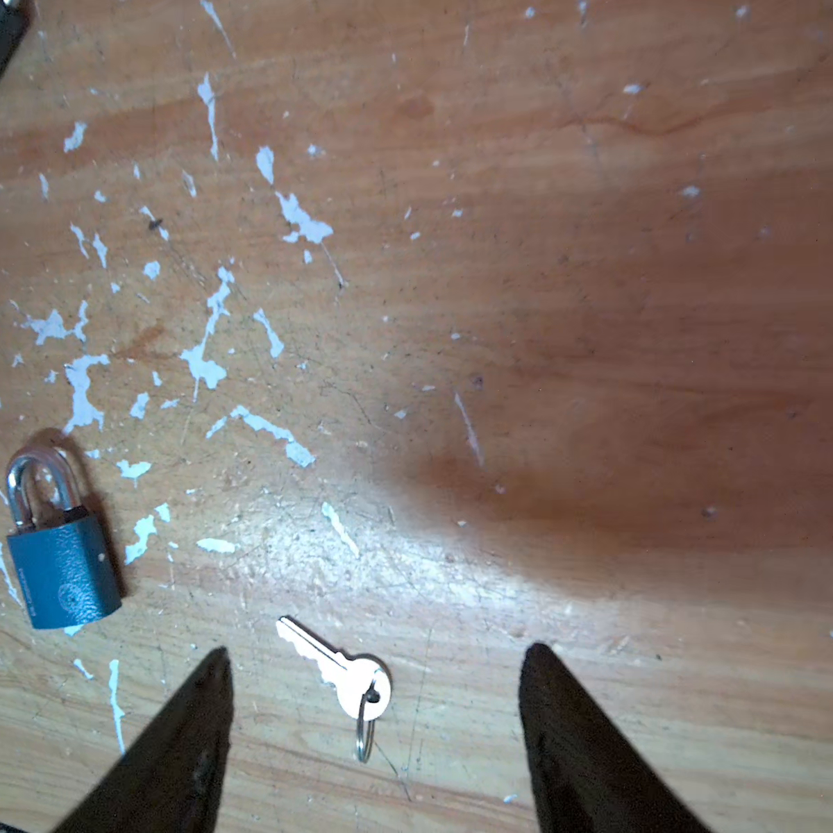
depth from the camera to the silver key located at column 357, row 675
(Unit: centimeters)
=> Looks like 15 centimeters.
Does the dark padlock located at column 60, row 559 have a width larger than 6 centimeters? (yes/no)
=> No
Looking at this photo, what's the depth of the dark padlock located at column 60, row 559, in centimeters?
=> About 17 centimeters from the camera.
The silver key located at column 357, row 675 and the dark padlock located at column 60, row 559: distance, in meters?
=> I get 0.11 meters.
